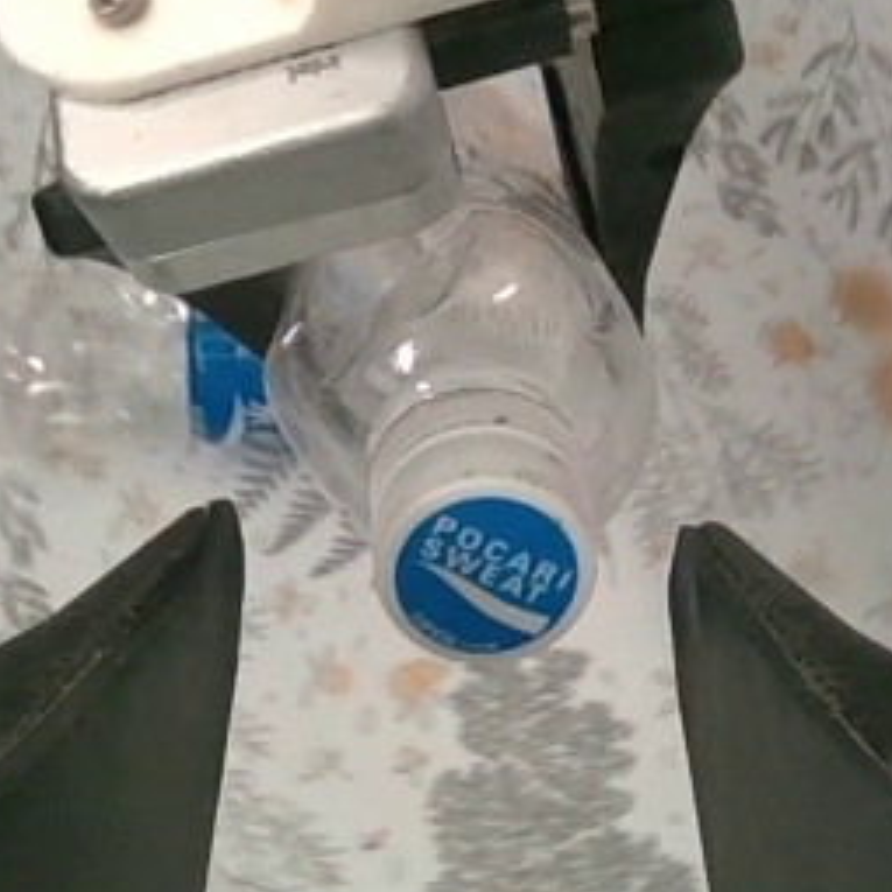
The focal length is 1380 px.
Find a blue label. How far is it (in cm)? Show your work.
Location: (484, 568)
Endpoints: (393, 575), (578, 575)
Size in pixels = 578 − 393 = 185 px
Actual size ≈ 2.4 cm
Depth = focal length × actual size ÷ size in pixels = 1380 × 2.4 ÷ 185 = 17.9 cm
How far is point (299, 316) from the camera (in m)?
0.226
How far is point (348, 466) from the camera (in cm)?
21.3
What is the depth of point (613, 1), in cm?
20.0
